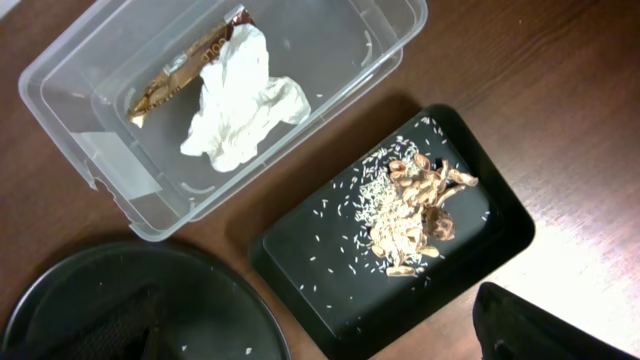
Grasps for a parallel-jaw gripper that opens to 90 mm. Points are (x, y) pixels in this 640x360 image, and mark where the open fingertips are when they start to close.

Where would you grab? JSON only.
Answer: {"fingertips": [[273, 133], [289, 154]]}

